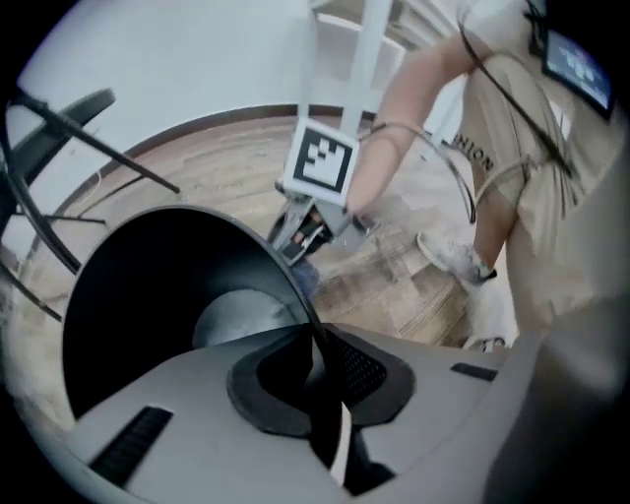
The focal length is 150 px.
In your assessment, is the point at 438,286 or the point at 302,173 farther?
the point at 438,286

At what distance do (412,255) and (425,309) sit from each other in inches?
6.26

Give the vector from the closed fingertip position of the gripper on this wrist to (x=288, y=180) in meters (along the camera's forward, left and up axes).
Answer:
(0.012, 0.031, 0.116)

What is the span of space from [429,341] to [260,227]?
526mm

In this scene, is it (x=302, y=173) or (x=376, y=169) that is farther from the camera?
(x=376, y=169)

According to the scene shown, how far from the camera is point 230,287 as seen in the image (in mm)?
161

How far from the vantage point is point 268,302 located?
0.160m

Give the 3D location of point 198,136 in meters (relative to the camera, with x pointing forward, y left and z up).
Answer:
(0.590, 0.676, 0.671)

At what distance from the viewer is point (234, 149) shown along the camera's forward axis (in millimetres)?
535

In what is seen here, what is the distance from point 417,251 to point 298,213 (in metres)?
0.420

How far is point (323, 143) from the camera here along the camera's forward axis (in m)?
0.117

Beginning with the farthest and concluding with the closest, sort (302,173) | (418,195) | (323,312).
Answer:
(418,195)
(323,312)
(302,173)

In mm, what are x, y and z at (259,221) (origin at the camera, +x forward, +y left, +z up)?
(379, 150, 81)

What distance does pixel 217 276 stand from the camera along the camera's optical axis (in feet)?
0.509

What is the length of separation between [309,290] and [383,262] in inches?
9.22

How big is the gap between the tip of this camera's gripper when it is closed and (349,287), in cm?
23.1

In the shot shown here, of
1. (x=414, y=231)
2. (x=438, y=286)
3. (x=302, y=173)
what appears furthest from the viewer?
(x=414, y=231)

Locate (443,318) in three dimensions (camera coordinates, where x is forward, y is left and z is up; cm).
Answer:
(31.5, -35.6, -18.5)

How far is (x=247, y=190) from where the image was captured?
42.7 centimetres

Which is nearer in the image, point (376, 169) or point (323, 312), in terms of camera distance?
point (376, 169)

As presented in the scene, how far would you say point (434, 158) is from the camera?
0.858 m

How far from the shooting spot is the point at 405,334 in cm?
29.0

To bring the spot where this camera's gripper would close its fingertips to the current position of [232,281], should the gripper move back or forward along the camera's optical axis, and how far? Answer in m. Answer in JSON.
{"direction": "forward", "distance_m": 0.049}

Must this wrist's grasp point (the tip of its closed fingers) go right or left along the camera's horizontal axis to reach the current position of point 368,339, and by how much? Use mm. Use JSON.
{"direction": "right", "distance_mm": 25}

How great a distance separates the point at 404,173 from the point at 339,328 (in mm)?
798

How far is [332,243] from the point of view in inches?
7.96

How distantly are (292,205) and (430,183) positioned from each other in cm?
84.3
